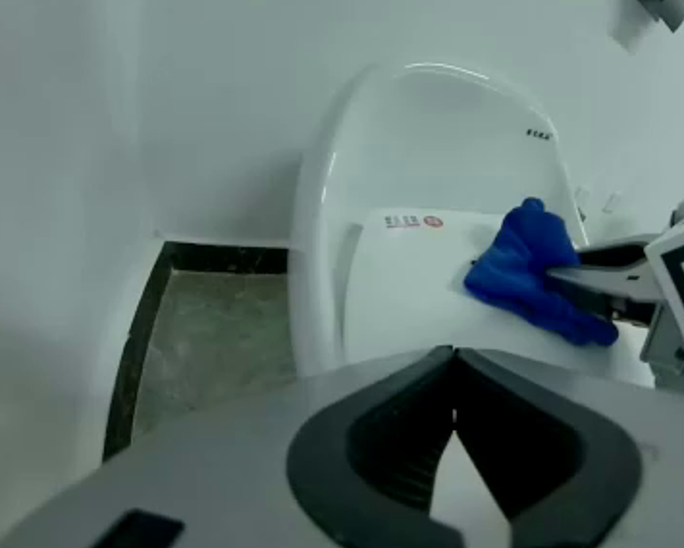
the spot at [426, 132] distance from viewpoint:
29.7 cm.
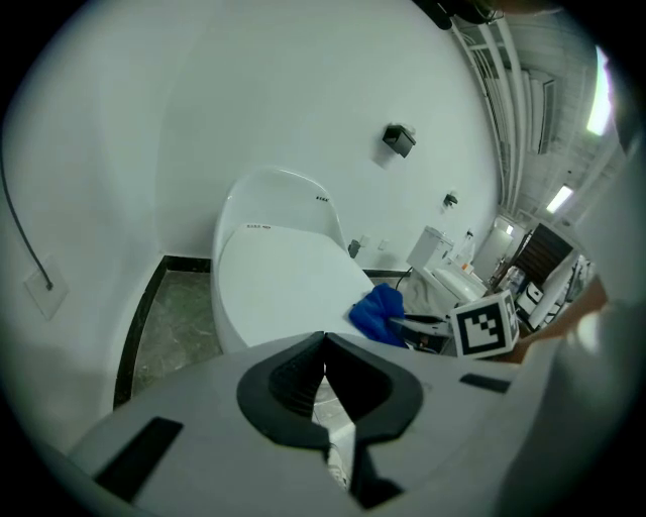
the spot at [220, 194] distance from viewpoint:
58.3 cm.
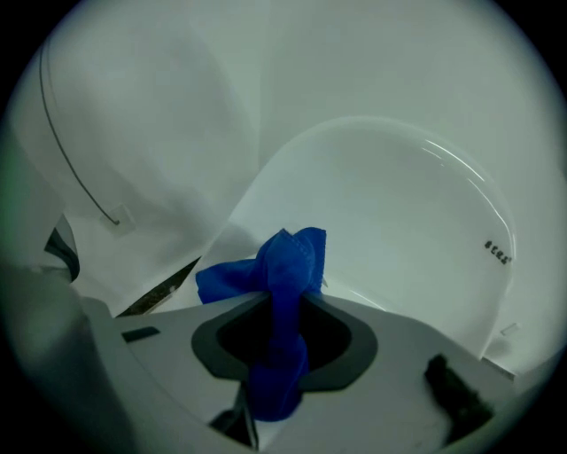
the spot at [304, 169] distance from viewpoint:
13.7 cm.
